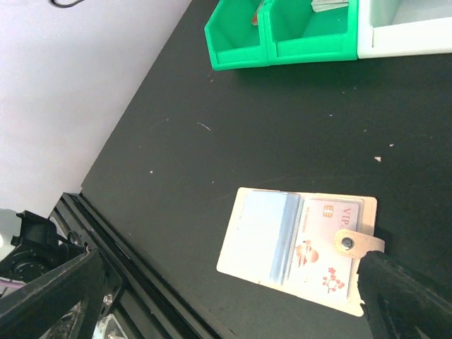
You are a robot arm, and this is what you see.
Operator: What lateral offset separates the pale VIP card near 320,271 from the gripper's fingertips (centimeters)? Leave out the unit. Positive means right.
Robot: 8.5
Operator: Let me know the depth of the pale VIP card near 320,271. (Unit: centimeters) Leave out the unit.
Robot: 25.3
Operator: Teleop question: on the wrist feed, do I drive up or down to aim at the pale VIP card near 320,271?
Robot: down
